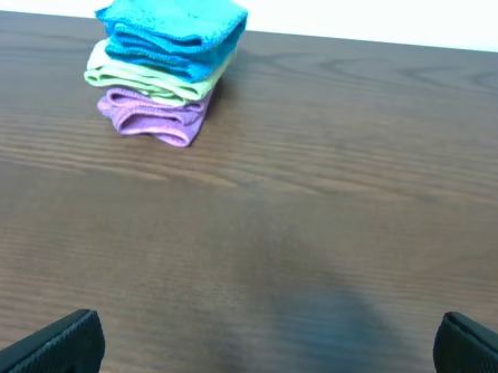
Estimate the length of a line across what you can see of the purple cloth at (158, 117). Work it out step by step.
Real size ≈ 9.5 cm
Edge pixels: (103, 115), (202, 119)
Size in the image = √((202 − 103)² + (119 − 115)²) = 99 px
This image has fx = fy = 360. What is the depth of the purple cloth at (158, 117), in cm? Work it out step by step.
Distance from the camera = focal length × real size / size in the image = 360 × 9.5 / 99 = 34.5 cm
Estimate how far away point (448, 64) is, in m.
0.516
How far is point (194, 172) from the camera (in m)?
0.329
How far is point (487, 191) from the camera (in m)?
0.334
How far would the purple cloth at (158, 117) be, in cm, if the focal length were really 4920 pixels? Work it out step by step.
Distance from the camera = focal length × real size / size in the image = 4920 × 9.5 / 99 = 472.1 cm
